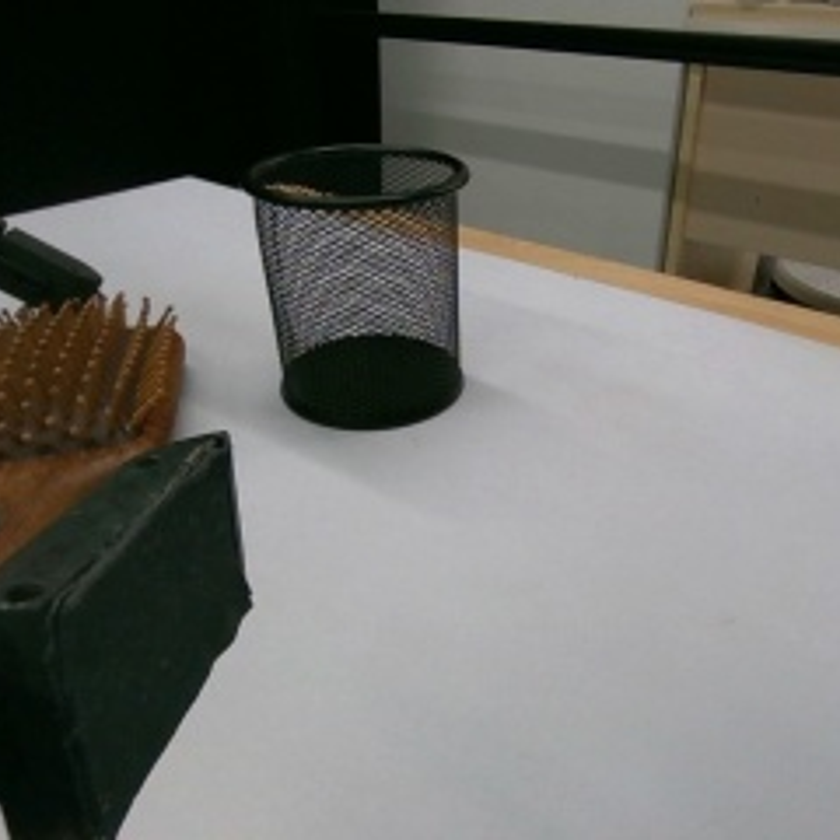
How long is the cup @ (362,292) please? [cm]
Approx. 12.5 centimeters.
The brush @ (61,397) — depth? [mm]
Approx. 277 millimeters.
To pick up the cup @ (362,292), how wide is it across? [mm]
Approx. 76 millimeters.
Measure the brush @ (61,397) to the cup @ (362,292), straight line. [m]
Approx. 0.116 meters.
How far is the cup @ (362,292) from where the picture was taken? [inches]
Approx. 11.5 inches.
